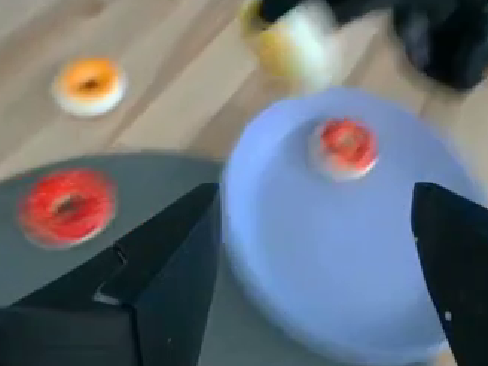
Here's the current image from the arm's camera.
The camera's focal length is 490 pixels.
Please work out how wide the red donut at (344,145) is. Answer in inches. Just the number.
2.0
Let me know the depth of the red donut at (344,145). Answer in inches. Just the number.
14.3
